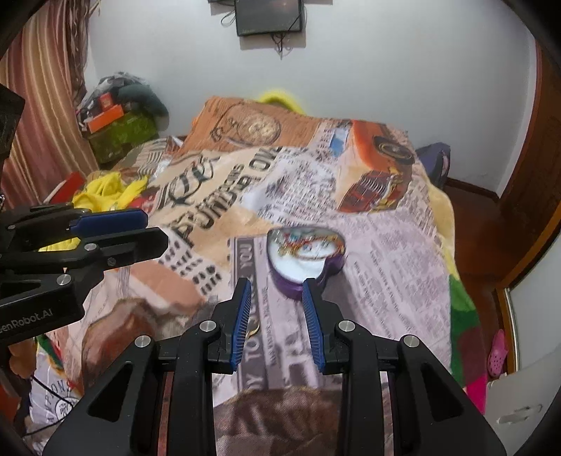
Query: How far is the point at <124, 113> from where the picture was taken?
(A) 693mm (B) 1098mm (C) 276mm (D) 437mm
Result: B
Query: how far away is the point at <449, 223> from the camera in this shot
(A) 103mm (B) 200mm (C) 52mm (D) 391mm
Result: D
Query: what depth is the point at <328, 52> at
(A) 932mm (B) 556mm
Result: A
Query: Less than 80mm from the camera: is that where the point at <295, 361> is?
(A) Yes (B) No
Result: B
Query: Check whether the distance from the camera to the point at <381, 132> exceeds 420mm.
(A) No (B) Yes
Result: B
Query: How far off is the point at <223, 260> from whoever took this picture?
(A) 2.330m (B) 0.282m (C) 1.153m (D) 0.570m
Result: B
